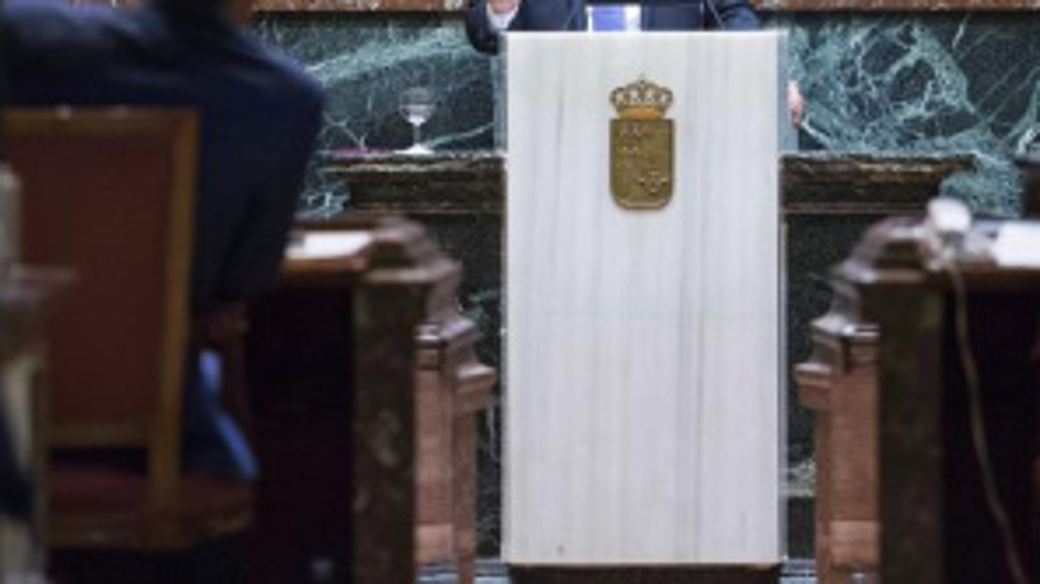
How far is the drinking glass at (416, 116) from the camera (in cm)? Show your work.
Opposite edges: (418, 86), (418, 154)
Physical size: about 16.4 cm
Size in the image = 154 - 86 = 68 px
Focal length: about 6960 px
Distance from the camera = focal length * physical size / size in the image = 6960 * 16.4 / 68 = 1678.6 cm
